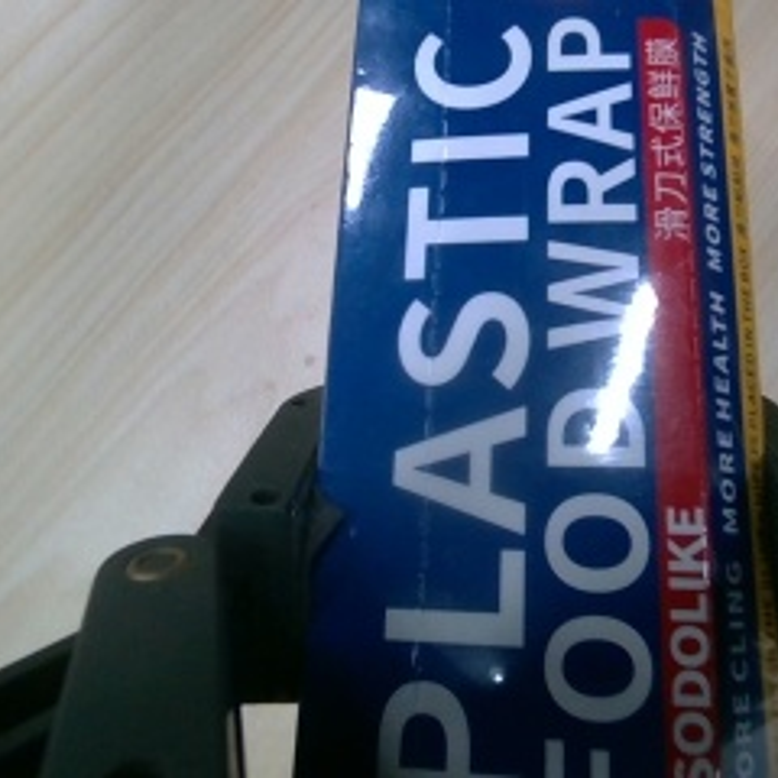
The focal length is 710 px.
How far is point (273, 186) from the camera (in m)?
0.23
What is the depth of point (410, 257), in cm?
8.7
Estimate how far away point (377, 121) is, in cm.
9.2
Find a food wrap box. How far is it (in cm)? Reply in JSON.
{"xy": [542, 620], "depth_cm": 7.5}
